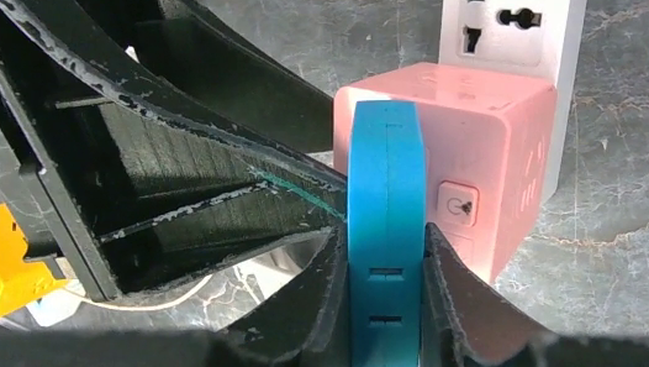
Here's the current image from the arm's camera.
Depth comparison between the blue plug at (385,223) and the pink cube socket at (478,160): which is farther?
1: the blue plug
2: the pink cube socket
Answer:
2
Can you tell how far pixel (172,67) is from the camera?
1: 0.439 m
2: 0.963 m
3: 0.200 m
4: 2.116 m
Answer:
3
Which of pixel (436,276) or pixel (220,308) is the shorter distance from the camera?
1: pixel (436,276)
2: pixel (220,308)
Answer:
1
Where along the depth axis is pixel (597,72), counting from the camera?
1: 0.203 m
2: 0.099 m
Answer:
1
Measure the pink cube socket at (478,160) to the blue plug at (385,223), straight line.
1: 0.099 m
2: 0.025 m
3: 0.050 m
Answer:
3
